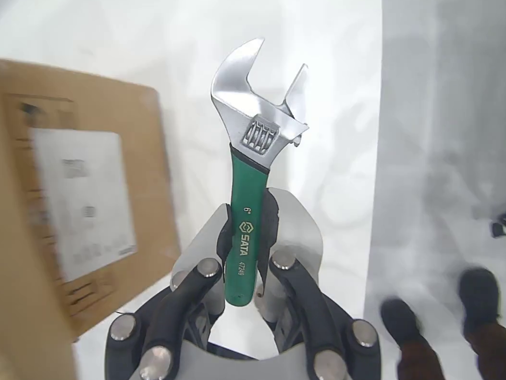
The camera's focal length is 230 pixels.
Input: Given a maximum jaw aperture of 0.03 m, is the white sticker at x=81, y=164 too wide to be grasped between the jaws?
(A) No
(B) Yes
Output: B
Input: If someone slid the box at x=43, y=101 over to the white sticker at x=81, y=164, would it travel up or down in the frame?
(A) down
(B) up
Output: A
